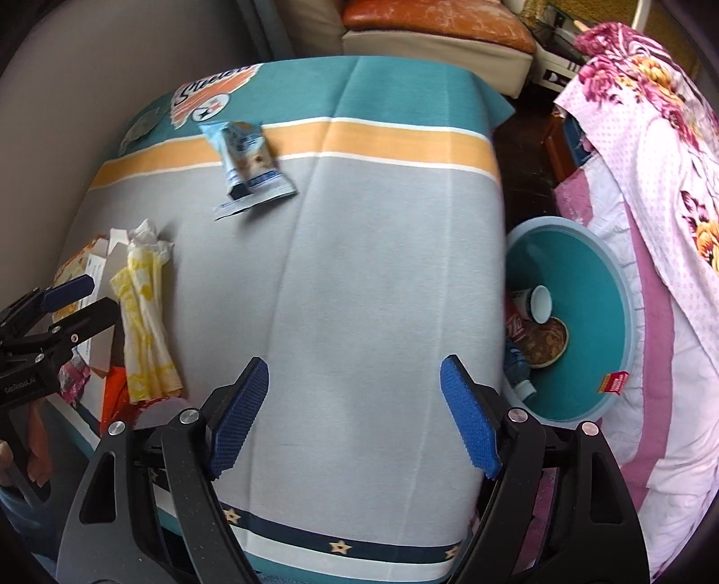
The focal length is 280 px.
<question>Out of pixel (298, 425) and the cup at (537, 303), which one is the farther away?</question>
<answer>The cup at (537, 303).</answer>
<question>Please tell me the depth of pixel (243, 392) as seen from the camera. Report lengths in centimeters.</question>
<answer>About 8.4 centimeters.</answer>
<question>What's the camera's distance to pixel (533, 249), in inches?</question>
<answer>About 11.4 inches.</answer>
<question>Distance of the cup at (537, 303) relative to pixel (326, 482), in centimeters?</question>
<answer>About 33.8 centimeters.</answer>
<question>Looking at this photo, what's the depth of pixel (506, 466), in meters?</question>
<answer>About 0.051 meters.</answer>
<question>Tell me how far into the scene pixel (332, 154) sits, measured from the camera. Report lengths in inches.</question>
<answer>About 8.9 inches.</answer>
